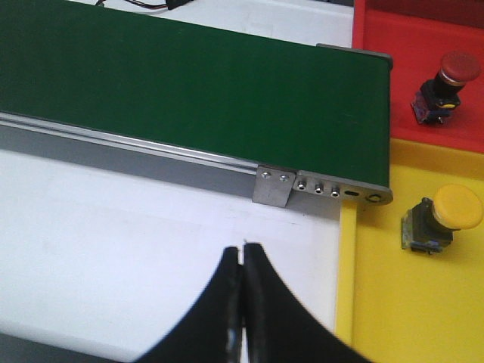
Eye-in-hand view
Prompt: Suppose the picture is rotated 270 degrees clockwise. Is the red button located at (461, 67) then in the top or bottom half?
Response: Top

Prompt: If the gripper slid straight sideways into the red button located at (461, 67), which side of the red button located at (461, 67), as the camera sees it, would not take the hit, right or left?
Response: Right

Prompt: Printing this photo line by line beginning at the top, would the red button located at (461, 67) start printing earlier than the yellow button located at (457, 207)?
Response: Yes

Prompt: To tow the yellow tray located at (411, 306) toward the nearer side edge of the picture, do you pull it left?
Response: No

